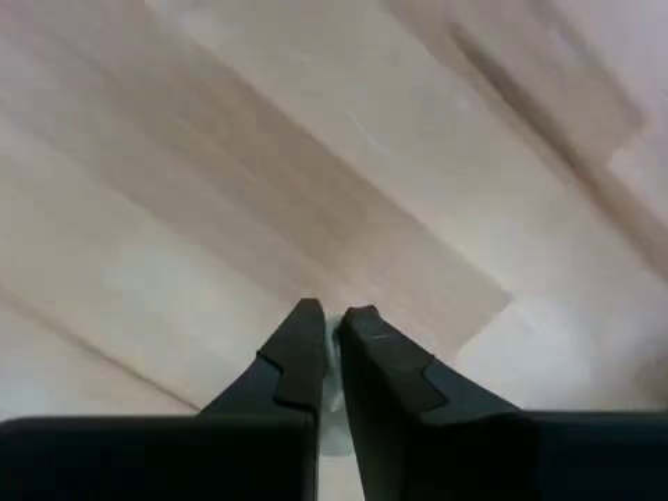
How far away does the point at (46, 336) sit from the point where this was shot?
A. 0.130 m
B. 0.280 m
A.

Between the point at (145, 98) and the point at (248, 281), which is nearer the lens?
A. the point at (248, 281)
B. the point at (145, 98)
B.

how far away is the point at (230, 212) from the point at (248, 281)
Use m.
0.022 m

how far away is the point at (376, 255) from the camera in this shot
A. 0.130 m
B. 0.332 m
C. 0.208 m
A.

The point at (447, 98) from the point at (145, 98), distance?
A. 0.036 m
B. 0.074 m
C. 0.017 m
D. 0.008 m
B.

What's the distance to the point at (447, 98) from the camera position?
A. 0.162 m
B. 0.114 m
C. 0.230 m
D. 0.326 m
B.

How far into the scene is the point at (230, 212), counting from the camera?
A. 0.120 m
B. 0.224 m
A.

